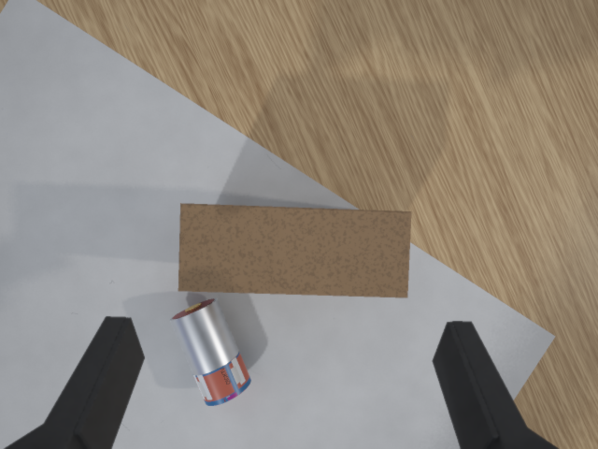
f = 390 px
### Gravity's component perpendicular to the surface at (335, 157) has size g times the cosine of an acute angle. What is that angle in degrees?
0°

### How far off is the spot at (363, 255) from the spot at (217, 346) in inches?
5 in

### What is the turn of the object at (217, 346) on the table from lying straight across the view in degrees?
68°

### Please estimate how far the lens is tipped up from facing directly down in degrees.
2°

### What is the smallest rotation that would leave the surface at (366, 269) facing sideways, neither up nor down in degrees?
90°

